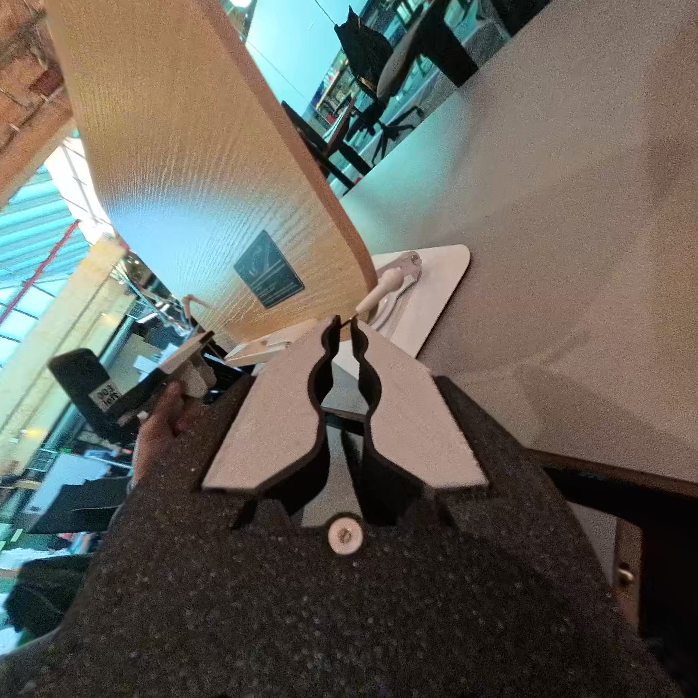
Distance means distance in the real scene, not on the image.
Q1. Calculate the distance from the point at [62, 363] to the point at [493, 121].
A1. 58.1 cm

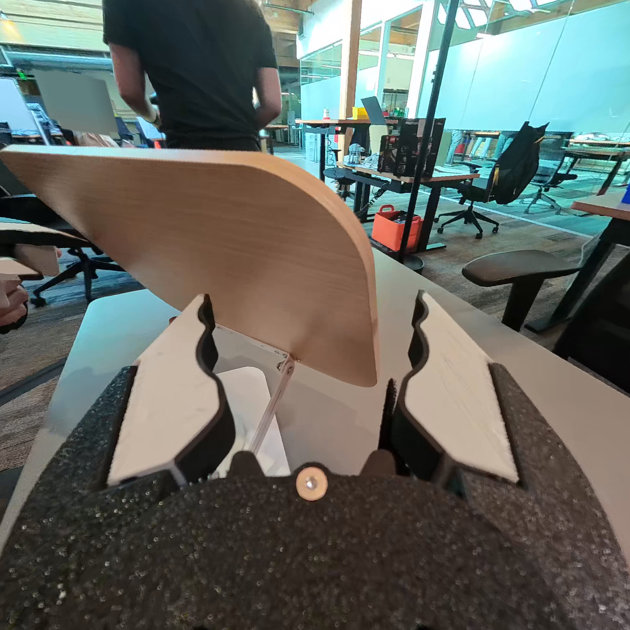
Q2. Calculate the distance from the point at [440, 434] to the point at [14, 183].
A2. 241.5 cm

